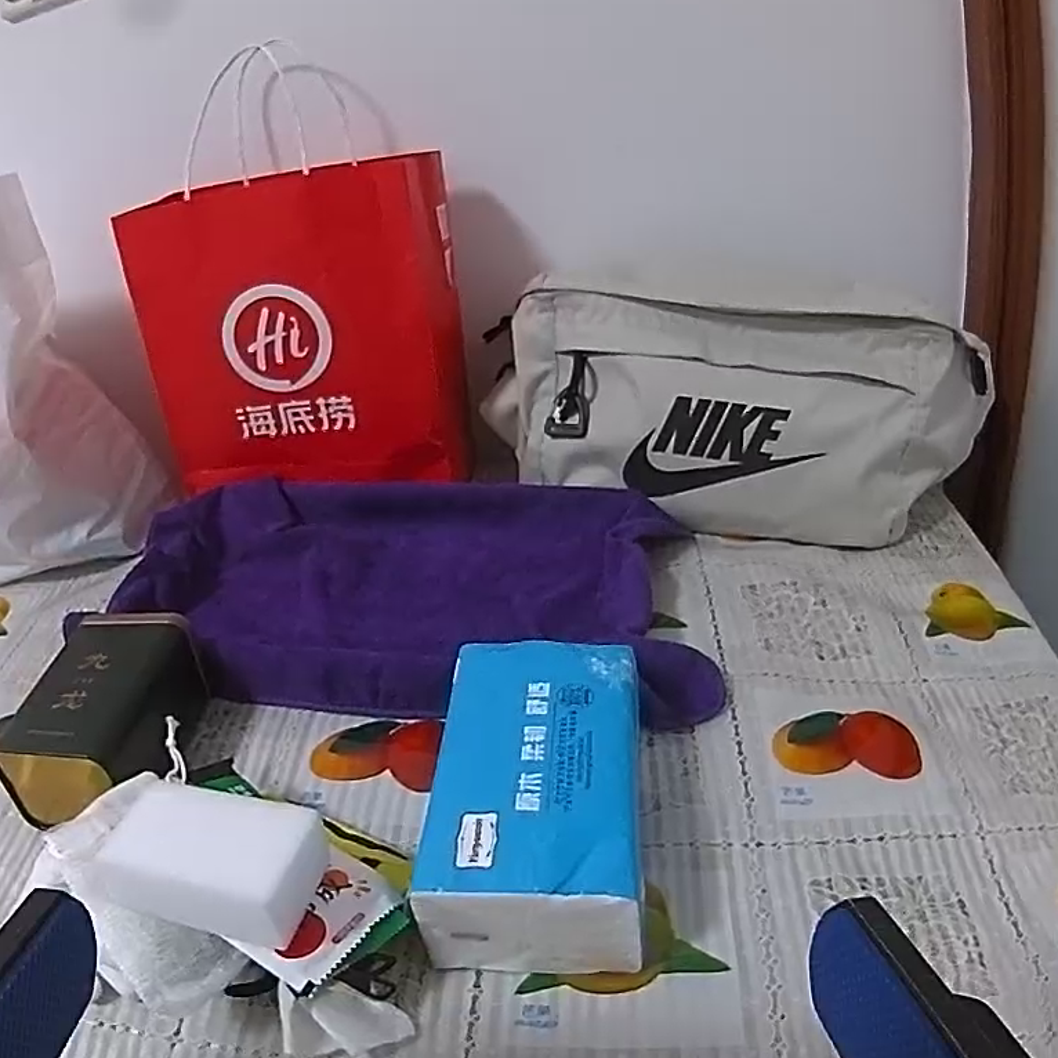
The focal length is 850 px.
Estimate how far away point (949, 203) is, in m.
0.587
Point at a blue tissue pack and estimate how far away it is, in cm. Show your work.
Pixel: (529, 848)
Edges: (428, 807), (636, 807)
Span in the image = 636 - 428 = 208 px
Real span ≈ 8.5 cm
Depth = focal length × real span / span in the image = 850 × 8.5 / 208 = 34.7 cm
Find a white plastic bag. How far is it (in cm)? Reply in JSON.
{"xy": [7, 467], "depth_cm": 56.5}
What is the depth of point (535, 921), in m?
0.315
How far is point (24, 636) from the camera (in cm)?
59.3
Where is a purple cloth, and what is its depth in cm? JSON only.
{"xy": [345, 598], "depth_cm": 57.1}
